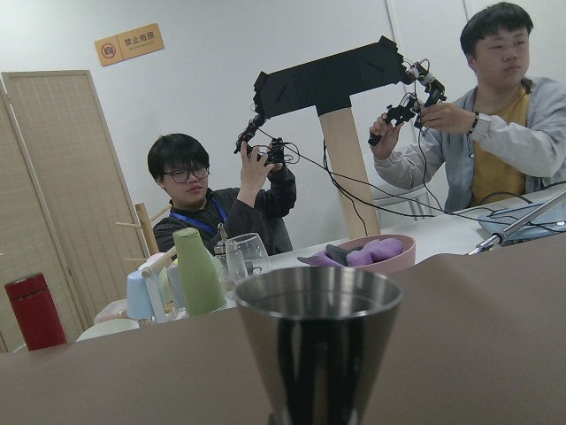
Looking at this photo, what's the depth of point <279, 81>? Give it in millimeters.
Its depth is about 1179 millimeters.
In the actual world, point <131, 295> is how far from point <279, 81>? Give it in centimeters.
Just about 71.1 centimeters.
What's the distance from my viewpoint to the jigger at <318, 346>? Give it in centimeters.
Close to 12.6 centimeters.
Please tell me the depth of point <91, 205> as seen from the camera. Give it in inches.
Around 76.9 inches.
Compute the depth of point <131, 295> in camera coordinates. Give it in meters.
Estimated at 0.820 meters.
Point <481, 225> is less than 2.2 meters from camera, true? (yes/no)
Yes.
